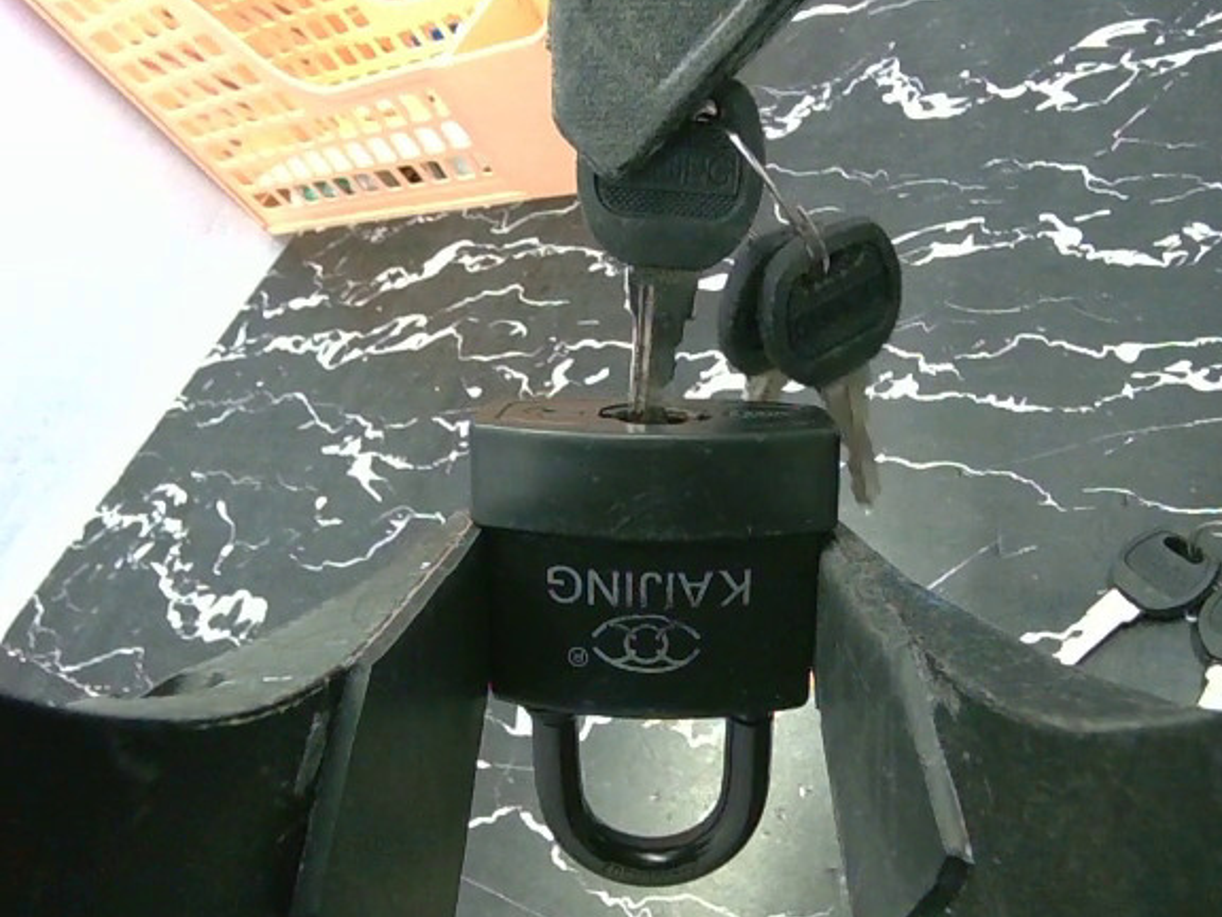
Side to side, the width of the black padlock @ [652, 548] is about 0.050 metres.
